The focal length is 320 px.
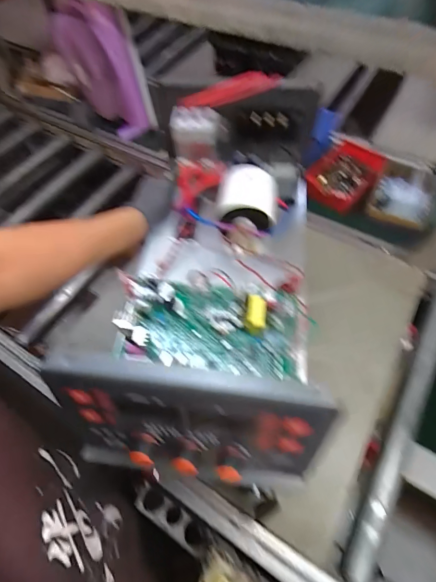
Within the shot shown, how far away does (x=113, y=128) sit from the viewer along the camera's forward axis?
40.80 inches

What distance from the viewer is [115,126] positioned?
1034 millimetres

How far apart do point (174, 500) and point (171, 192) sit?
52.4 centimetres

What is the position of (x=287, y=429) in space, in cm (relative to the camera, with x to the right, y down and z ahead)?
(5.3, 10.8, 24.5)

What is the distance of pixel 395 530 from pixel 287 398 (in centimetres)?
97.8

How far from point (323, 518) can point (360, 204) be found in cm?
66.0

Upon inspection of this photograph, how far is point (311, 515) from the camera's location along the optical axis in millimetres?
479

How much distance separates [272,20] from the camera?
0.498 metres

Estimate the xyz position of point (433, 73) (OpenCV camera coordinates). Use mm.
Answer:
(309, -312, 462)

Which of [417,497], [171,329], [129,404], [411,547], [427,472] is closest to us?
[129,404]

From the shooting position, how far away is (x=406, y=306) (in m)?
0.674

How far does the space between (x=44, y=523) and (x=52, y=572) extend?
2.6 centimetres

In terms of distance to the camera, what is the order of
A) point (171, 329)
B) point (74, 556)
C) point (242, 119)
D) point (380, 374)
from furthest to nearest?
point (380, 374) → point (242, 119) → point (171, 329) → point (74, 556)

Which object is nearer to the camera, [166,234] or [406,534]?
[166,234]

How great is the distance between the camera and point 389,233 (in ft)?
2.477

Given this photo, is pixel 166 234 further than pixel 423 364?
No

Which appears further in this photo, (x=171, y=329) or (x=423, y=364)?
(x=423, y=364)

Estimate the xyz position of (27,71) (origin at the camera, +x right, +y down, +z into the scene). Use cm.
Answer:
(-73.5, -84.1, 120.6)

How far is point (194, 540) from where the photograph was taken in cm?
52.2

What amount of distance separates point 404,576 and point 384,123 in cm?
129.2

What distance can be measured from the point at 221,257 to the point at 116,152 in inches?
30.29

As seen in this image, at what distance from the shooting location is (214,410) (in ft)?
0.788

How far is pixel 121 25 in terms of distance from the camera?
79.5 centimetres
